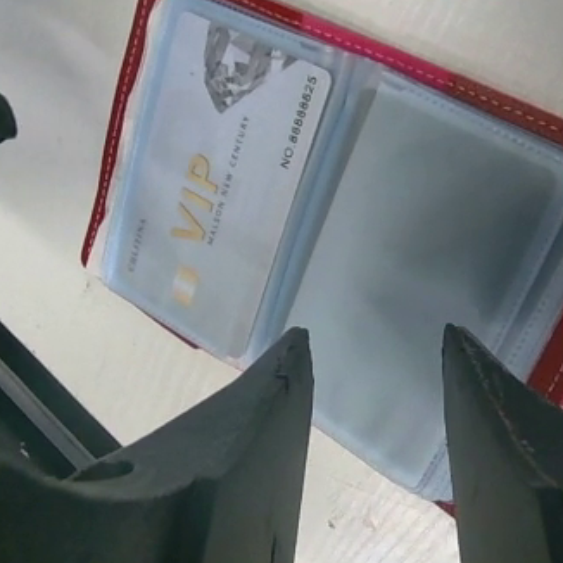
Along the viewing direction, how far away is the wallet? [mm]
Close to 178 mm.
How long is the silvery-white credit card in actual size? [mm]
My estimate is 90 mm.
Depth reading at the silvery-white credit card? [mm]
I'd estimate 185 mm.
